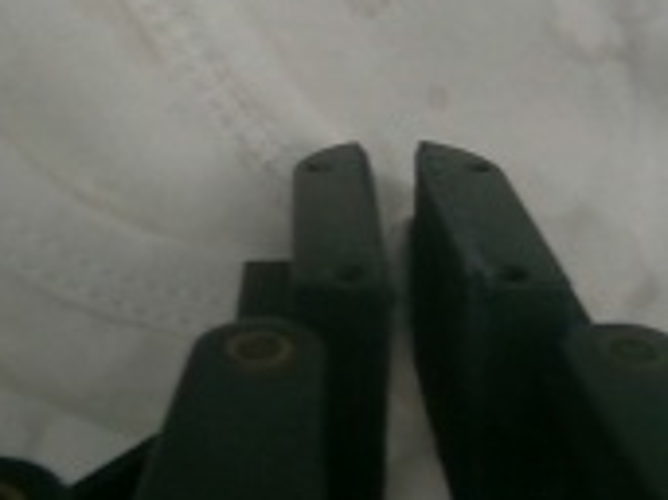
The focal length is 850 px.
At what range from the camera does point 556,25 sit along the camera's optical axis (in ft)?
0.323

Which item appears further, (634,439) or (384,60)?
(384,60)

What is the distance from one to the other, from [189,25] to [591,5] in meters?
0.054

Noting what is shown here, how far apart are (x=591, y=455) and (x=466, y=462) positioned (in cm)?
1.6

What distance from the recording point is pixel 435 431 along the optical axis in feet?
0.292

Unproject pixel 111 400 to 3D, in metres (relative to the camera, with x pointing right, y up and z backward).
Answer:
(-0.023, -0.015, -0.087)

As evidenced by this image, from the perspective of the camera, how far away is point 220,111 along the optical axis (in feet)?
0.288

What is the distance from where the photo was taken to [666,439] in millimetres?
63

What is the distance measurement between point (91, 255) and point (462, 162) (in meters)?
0.040

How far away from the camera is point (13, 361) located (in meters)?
0.087

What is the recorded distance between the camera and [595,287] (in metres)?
0.100

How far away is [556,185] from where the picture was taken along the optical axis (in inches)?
3.76

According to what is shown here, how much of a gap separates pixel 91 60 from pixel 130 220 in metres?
0.017

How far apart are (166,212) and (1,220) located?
17mm

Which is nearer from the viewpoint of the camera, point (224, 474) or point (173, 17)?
point (224, 474)

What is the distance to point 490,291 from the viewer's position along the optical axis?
7.4cm

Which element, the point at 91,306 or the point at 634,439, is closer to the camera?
the point at 634,439

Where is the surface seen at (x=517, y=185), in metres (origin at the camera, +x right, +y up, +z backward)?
(0.020, 0.007, -0.095)

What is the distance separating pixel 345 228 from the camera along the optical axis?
80mm

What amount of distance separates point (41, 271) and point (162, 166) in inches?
0.64

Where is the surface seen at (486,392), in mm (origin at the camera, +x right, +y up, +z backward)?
(13, -12, -77)
